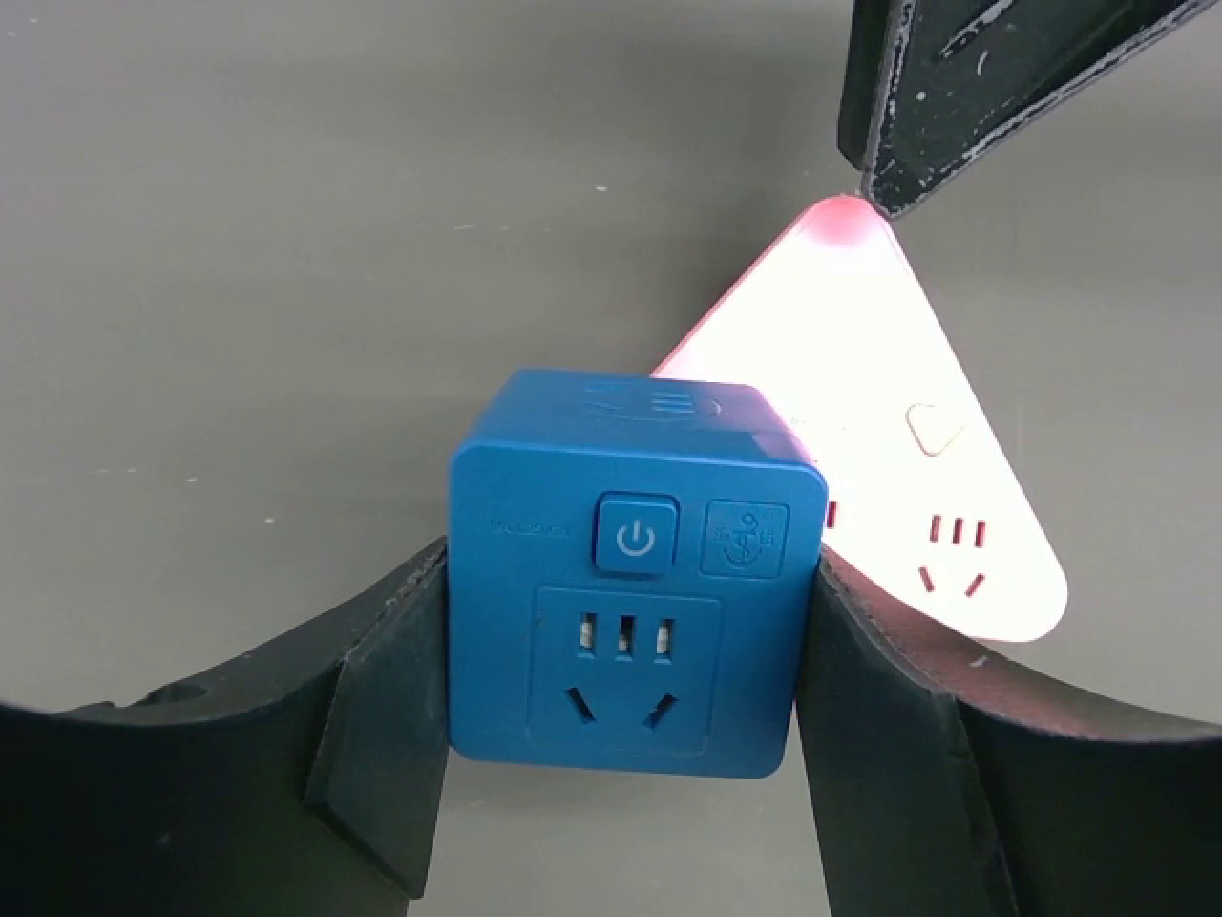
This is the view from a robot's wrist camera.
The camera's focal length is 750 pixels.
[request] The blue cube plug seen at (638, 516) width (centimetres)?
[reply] Around 5.7 cm, I'd say.
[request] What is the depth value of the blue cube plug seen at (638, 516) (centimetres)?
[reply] It's about 11.4 cm away.
